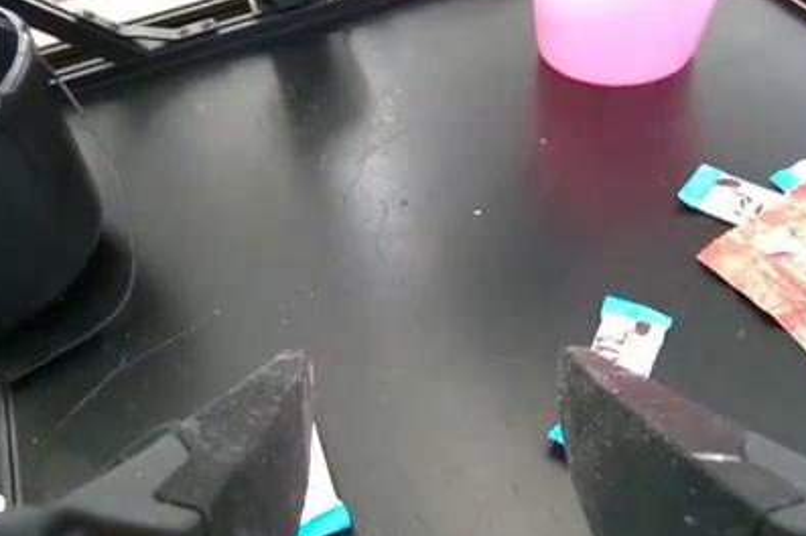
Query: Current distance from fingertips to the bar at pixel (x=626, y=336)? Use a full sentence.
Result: The gap between the jaw tips and the bar at pixel (x=626, y=336) is about 245 millimeters.
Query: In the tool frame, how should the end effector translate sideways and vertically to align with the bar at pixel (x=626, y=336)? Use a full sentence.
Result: The alignment correction needed for the bar at pixel (x=626, y=336) in gripper coordinates is 114 millimeters to the right and 89 millimeters down.
